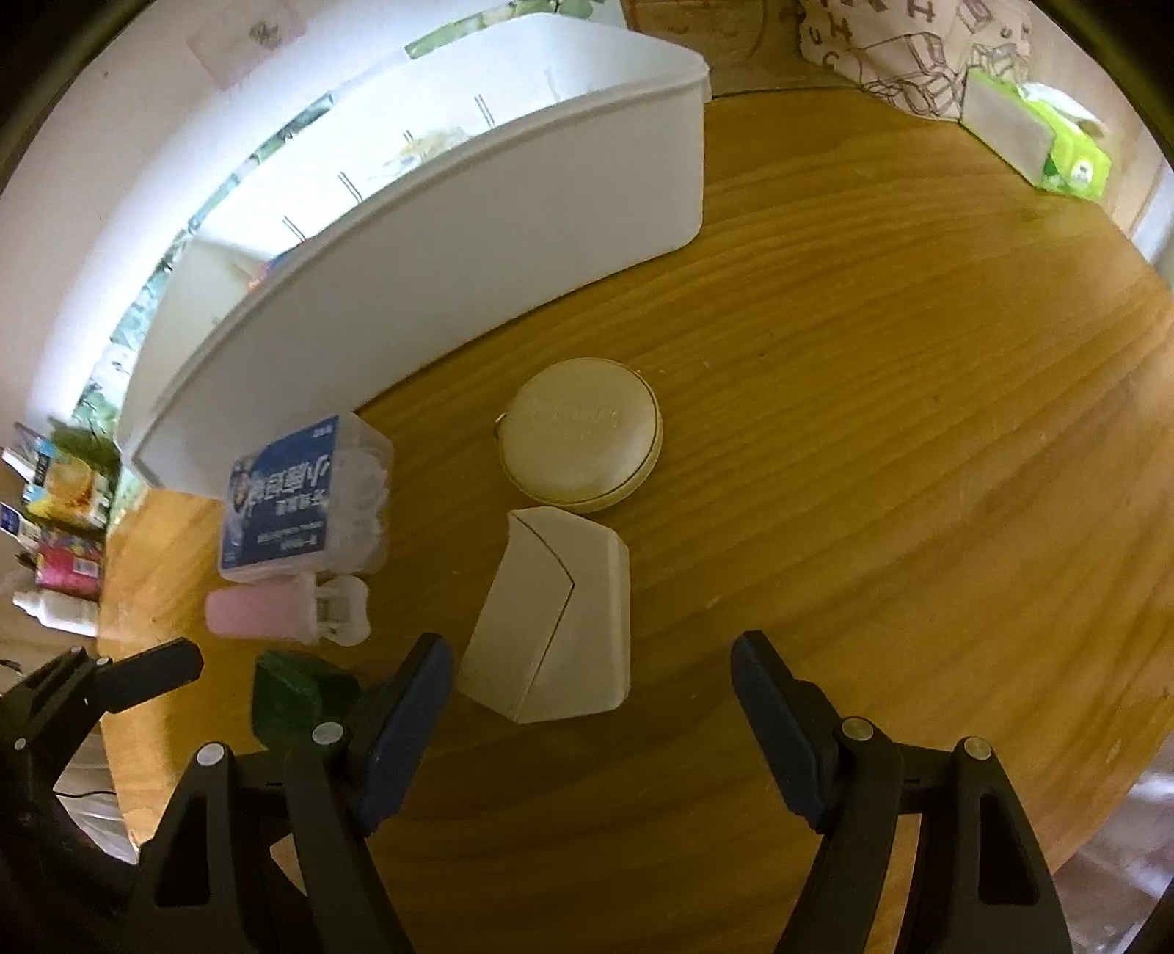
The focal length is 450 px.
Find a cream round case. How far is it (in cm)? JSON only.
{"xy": [582, 434], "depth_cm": 13.8}
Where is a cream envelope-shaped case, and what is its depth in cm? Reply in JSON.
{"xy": [557, 616], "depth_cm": 11.7}
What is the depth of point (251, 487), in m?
0.153
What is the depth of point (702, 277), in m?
0.162
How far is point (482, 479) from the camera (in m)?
0.162
